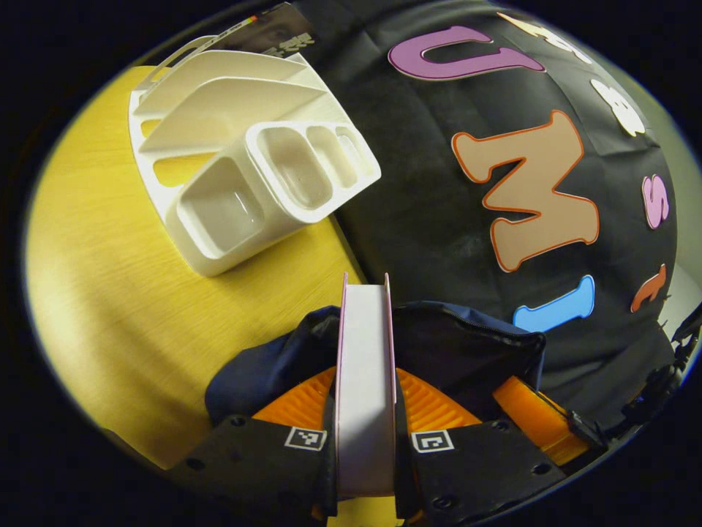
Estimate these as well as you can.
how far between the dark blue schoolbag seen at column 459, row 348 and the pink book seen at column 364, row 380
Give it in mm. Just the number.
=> 123
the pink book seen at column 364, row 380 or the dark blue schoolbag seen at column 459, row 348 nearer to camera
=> pink book
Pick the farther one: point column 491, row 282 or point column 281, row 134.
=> point column 491, row 282
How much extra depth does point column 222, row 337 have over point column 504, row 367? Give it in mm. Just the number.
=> 35
